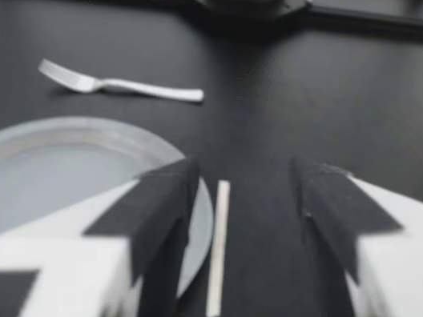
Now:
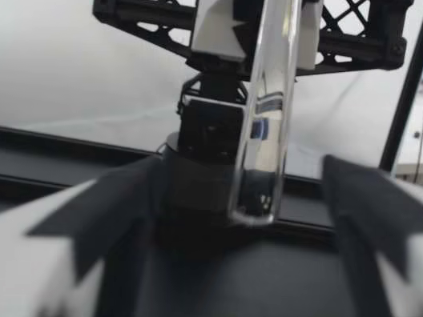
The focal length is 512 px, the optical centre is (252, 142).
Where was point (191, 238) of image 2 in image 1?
[240, 28]
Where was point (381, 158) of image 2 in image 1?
out of view
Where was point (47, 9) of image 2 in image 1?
out of view
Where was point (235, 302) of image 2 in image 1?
[282, 84]
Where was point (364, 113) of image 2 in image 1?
out of view
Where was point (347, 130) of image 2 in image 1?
out of view
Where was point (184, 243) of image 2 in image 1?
[234, 33]
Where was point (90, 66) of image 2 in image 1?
out of view
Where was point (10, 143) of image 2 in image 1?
out of view
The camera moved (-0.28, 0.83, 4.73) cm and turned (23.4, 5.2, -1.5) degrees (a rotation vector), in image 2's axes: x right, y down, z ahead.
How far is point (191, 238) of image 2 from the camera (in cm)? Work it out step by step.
In image 1: (240, 28)
Lens distortion: small
Without the rotation = (240, 28) rotated by (-23.4, -5.2, 1.5) degrees = (193, 239)
Shift in x = 193 - 191 = 2 px, too small to triangulate
Depth: about 65.7 cm
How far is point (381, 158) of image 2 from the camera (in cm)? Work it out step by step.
In image 1: out of view, so can't triangulate
Depth: about 91.8 cm
